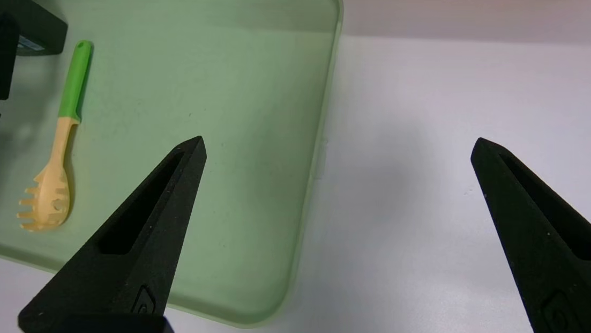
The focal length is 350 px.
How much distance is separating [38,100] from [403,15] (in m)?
0.340

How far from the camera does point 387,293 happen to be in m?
0.226

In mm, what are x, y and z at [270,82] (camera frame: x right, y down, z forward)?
(-19, -67, 278)

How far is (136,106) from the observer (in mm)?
306

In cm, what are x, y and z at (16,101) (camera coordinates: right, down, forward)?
(-27.0, -6.3, 34.4)

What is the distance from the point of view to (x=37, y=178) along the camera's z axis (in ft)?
0.984

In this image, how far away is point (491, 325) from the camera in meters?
0.207

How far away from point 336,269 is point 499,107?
0.158 meters

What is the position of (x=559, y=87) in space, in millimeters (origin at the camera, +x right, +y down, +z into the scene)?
(177, -53, 225)

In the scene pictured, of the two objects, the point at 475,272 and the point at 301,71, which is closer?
the point at 475,272

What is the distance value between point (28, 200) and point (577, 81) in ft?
1.396

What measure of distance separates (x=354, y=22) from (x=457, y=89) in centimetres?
9.6

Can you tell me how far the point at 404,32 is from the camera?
26.0 centimetres

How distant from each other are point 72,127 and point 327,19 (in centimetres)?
24.5

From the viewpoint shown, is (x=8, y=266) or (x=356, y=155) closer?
(x=356, y=155)

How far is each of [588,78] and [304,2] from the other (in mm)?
211

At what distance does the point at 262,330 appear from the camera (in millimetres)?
243

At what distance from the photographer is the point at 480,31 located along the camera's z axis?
0.246 metres

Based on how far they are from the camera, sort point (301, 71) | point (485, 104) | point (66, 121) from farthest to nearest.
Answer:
point (66, 121)
point (301, 71)
point (485, 104)

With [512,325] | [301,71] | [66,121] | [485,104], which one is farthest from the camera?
[66,121]

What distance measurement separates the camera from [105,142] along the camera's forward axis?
1.007ft

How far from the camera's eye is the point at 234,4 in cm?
30.3

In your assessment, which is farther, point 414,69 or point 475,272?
point 414,69
